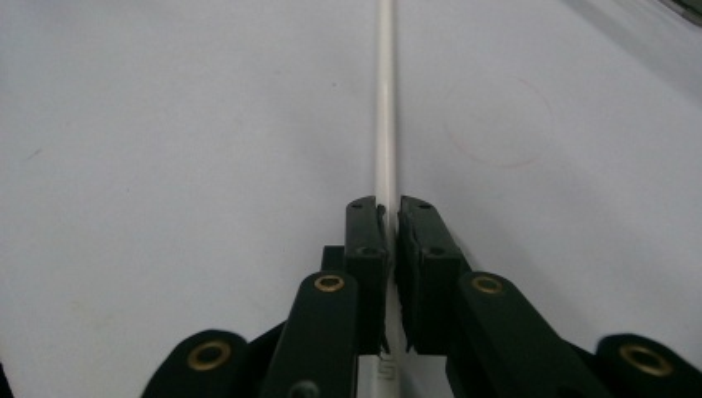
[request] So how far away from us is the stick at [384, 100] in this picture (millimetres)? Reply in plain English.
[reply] Relative to the camera, the stick at [384, 100] sits at a depth of 130 millimetres.
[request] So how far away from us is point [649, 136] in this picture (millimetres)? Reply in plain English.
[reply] Relative to the camera, point [649, 136] sits at a depth of 123 millimetres.
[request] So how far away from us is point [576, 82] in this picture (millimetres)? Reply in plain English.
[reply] Relative to the camera, point [576, 82] sits at a depth of 131 millimetres.
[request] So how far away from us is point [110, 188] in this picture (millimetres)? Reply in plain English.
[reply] Relative to the camera, point [110, 188] sits at a depth of 119 millimetres.
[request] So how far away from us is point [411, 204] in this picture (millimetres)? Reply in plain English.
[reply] Relative to the camera, point [411, 204] sits at a depth of 94 millimetres.
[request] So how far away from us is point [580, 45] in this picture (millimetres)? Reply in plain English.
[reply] Relative to the camera, point [580, 45] sits at a depth of 137 millimetres.
